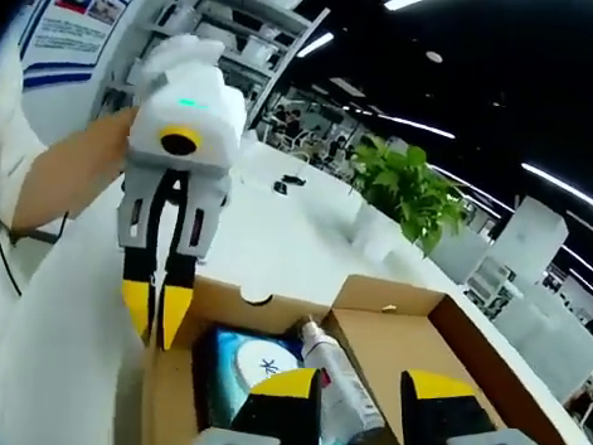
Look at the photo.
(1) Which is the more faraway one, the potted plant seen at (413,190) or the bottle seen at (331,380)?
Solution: the potted plant
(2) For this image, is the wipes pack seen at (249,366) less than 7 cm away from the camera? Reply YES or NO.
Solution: NO
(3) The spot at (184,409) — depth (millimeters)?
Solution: 163 mm
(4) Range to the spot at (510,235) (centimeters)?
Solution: 386.8 cm
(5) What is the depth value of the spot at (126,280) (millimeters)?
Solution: 144 mm
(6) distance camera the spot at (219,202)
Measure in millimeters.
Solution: 185 mm
